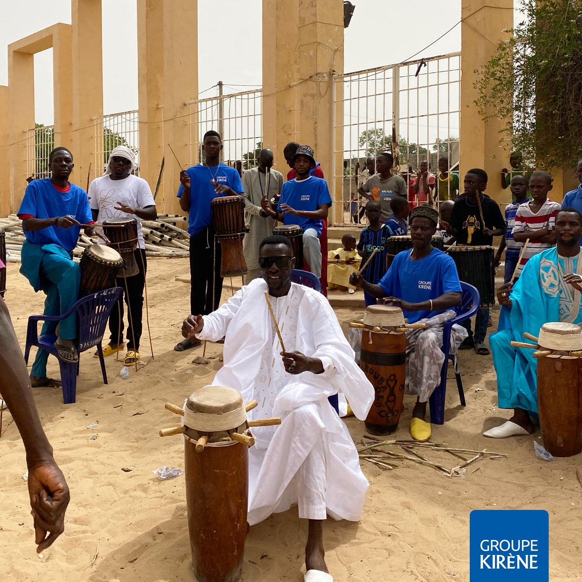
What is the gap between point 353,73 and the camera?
1134 cm

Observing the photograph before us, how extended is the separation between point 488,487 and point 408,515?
0.67 m

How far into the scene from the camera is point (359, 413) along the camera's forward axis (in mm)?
3361

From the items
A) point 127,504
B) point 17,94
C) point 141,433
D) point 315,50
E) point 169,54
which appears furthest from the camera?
point 17,94

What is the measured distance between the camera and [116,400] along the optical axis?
5.67m

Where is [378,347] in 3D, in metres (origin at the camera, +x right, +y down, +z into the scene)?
(0.62, 0.40, 4.63)

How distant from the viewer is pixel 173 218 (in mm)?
15391

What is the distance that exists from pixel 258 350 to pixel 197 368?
3.00 metres

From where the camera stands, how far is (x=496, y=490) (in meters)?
3.96

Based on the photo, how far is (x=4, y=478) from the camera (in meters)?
4.16

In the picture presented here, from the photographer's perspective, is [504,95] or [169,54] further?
[169,54]

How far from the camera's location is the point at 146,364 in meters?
6.64

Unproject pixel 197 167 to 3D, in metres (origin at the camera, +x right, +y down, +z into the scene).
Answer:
(-1.00, -1.33, 6.98)

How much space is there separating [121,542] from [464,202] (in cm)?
508

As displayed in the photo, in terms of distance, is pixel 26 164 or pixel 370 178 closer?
pixel 370 178

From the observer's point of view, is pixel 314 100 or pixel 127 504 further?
pixel 314 100

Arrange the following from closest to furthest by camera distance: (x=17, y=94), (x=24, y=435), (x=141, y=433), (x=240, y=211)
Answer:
(x=24, y=435) < (x=141, y=433) < (x=240, y=211) < (x=17, y=94)

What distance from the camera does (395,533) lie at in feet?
11.3

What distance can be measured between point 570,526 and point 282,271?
210 centimetres

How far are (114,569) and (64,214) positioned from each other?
3.59 metres

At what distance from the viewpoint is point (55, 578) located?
309 cm

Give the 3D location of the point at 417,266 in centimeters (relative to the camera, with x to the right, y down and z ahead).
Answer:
(100, -20, 514)

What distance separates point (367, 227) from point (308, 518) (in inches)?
183
